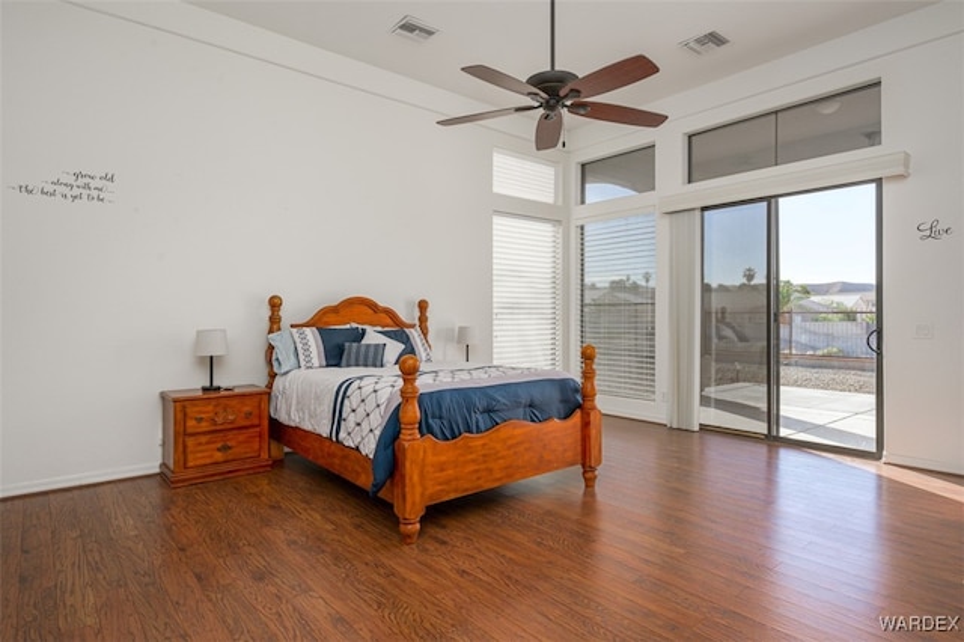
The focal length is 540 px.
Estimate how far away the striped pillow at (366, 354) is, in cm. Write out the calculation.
Opposite edges: (342, 354), (385, 355)
True size ≈ 33.7 cm
Size in pixels = √((385 − 342)² + (355 − 354)²) = 43 px
Distance from the camera = focal length × true size / size in pixels = 540 × 33.7 / 43 = 423.2 cm
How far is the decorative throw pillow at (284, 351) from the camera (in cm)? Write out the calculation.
Opposite edges: (279, 331), (288, 372)
True size ≈ 33.3 cm
Size in pixels = √((288 − 279)² + (372 − 331)²) = 42 px
Distance from the camera = focal length × true size / size in pixels = 540 × 33.3 / 42 = 428.1 cm
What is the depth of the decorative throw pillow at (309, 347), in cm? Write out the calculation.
Opposite edges: (303, 326), (314, 368)
True size ≈ 34.0 cm
Size in pixels = √((314 − 303)² + (368 − 326)²) = 43 px
Distance from the camera = focal length × true size / size in pixels = 540 × 34.0 / 43 = 427.0 cm
